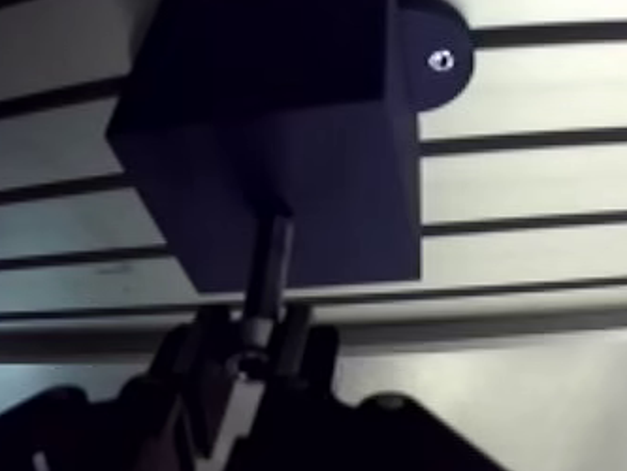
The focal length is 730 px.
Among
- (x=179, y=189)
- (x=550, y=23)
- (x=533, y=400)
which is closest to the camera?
(x=179, y=189)

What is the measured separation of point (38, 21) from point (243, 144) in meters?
0.11

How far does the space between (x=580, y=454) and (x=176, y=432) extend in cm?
42.2

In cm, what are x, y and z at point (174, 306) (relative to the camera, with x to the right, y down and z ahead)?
(-7.5, 3.8, 38.4)

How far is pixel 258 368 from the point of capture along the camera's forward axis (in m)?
0.17

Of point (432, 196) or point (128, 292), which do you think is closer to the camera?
point (432, 196)

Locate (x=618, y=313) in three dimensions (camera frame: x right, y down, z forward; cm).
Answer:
(15.7, 4.0, 34.8)

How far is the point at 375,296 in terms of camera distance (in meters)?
0.36

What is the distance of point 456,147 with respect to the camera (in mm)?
275

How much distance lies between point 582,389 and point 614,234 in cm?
13.2

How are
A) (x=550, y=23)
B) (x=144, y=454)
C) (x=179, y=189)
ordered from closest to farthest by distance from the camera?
(x=144, y=454) → (x=179, y=189) → (x=550, y=23)

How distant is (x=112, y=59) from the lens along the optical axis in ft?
0.82

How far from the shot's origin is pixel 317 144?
0.18 metres

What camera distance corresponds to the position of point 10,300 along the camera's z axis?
15.56 inches

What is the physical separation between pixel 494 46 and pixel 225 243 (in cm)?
11.1

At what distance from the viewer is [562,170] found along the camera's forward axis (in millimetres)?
275

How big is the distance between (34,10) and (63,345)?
0.791 feet

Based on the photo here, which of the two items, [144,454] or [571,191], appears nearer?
[144,454]

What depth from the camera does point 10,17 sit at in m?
0.24

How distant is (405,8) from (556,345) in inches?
8.60

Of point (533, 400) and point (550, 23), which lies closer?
point (550, 23)

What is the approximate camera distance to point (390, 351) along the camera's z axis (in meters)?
0.37

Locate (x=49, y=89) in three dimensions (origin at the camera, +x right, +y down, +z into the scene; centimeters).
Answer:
(-10.8, -5.9, 27.6)
